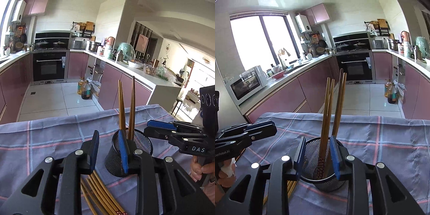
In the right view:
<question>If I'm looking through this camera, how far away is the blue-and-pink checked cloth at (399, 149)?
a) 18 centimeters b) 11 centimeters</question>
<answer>a</answer>
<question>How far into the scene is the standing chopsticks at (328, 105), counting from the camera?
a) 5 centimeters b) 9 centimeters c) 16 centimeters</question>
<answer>c</answer>
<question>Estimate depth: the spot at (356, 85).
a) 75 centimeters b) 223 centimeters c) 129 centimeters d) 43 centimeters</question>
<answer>b</answer>
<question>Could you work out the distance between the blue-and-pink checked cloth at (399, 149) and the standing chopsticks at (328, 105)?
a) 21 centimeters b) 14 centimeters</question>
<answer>a</answer>
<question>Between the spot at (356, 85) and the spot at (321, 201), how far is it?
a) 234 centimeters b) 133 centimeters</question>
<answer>a</answer>
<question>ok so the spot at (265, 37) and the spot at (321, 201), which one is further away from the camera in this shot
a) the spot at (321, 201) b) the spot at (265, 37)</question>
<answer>b</answer>
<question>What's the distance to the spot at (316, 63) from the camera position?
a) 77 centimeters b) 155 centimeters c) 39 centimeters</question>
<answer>b</answer>
